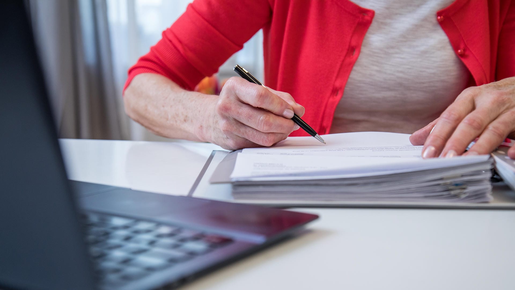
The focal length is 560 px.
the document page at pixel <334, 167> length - 262 mm.
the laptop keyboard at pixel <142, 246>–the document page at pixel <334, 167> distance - 234 mm.
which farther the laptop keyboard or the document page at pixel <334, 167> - The document page.
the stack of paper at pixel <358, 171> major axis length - 264 mm.
